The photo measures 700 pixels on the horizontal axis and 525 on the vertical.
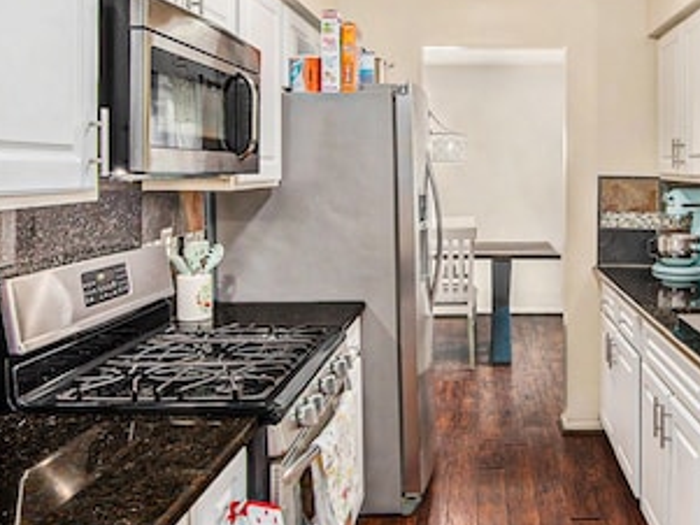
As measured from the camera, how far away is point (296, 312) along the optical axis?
3031mm

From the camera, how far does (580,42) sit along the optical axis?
3800 mm

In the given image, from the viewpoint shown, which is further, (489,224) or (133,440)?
(489,224)

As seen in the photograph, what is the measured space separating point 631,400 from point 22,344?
222 cm

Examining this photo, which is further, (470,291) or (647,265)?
(470,291)

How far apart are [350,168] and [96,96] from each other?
4.89ft

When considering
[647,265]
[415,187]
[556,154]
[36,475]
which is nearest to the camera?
[36,475]

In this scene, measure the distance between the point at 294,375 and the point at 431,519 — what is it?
139 cm

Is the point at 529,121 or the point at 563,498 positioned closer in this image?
the point at 563,498

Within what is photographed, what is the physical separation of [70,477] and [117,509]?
0.62 ft

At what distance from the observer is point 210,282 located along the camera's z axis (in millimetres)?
2936

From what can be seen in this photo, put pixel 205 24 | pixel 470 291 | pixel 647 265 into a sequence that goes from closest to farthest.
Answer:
pixel 205 24, pixel 647 265, pixel 470 291

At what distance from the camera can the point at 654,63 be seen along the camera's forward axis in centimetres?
376

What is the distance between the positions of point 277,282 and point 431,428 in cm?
95

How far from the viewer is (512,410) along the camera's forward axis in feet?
14.7

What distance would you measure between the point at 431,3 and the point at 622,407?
222 centimetres

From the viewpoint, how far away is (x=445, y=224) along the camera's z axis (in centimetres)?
610

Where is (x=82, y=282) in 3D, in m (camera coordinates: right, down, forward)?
(-0.69, 0.04, 2.27)

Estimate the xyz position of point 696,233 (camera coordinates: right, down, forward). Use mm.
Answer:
(1640, -126, 3464)

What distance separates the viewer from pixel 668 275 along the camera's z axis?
3346 mm

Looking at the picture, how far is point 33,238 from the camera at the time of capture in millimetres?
2137

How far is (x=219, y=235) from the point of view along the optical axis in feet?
10.6

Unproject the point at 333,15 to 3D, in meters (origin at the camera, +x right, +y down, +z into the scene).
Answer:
(-0.06, -1.01, 3.15)
